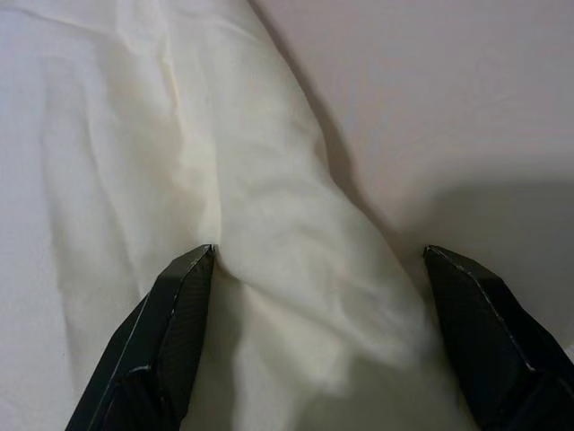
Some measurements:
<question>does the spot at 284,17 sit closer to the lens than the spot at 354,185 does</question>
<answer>No</answer>
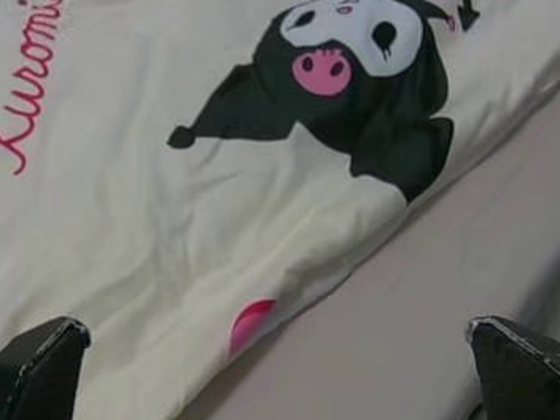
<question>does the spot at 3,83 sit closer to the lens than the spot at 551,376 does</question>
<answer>No</answer>
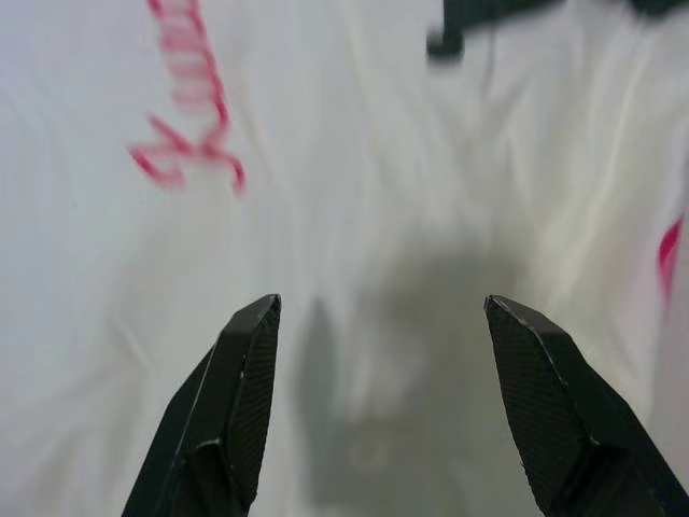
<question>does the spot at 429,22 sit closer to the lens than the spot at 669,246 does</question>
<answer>No</answer>
